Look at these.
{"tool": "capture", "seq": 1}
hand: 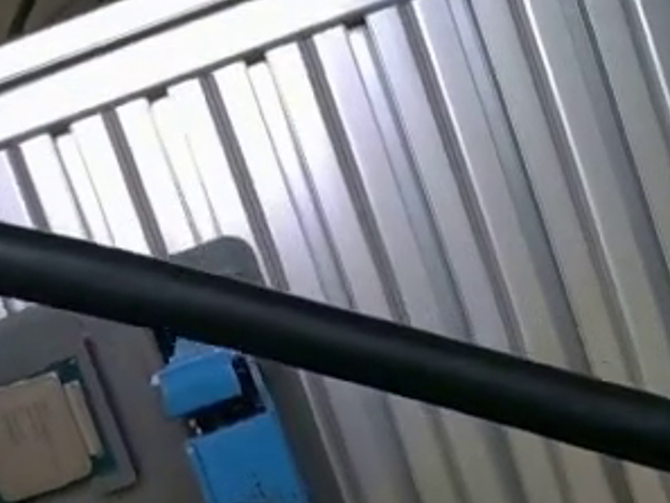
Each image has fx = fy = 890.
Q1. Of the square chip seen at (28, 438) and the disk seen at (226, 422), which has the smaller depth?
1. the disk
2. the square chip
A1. 1.

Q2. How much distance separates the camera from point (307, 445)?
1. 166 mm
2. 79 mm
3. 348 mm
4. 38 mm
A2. 3.

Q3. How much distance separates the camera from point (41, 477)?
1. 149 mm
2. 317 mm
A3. 2.

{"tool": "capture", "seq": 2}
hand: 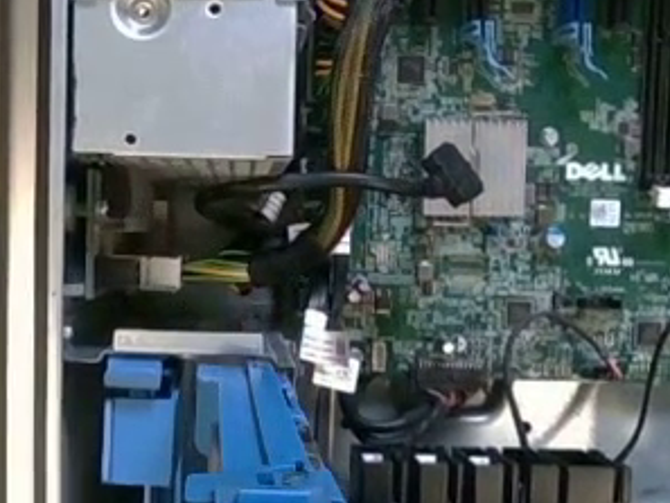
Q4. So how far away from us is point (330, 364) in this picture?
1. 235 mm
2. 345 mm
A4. 2.

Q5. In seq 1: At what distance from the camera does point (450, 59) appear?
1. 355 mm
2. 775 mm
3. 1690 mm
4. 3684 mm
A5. 1.

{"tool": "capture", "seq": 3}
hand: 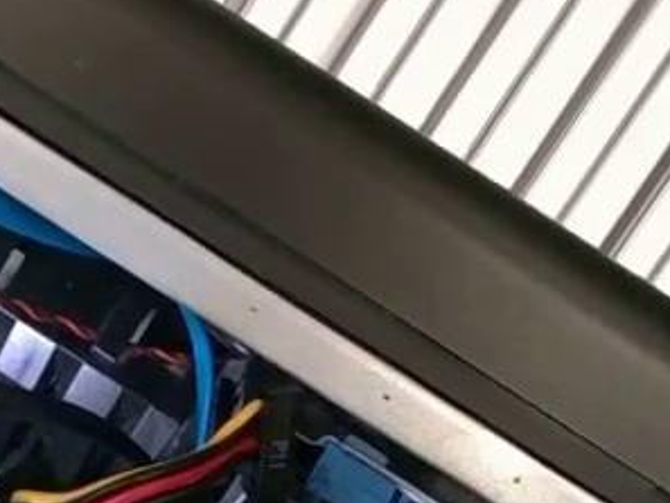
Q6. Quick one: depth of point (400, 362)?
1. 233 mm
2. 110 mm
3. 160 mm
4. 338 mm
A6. 3.

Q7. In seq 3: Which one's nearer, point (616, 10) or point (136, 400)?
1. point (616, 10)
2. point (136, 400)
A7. 2.

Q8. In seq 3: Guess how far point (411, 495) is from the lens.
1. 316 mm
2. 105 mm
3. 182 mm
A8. 3.

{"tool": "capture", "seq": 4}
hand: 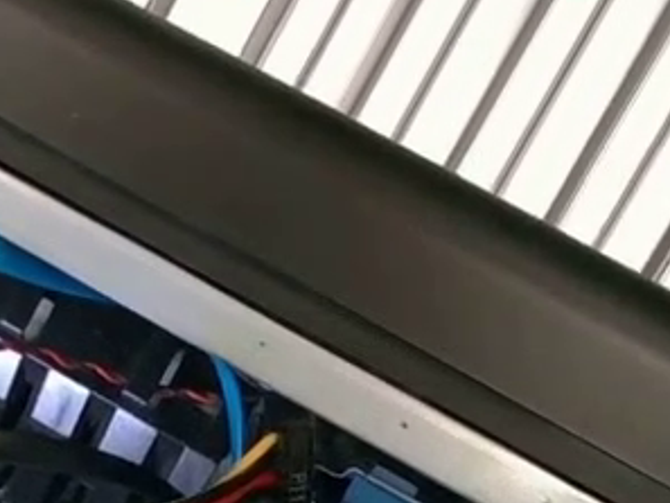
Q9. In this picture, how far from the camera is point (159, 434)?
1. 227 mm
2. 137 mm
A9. 1.

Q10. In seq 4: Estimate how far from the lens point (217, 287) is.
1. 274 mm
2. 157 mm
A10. 2.

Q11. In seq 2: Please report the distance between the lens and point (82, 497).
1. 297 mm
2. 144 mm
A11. 1.

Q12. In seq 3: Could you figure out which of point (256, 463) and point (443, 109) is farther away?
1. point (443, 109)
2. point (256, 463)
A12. 1.

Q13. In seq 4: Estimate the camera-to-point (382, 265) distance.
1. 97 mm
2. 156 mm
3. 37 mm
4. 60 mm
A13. 2.

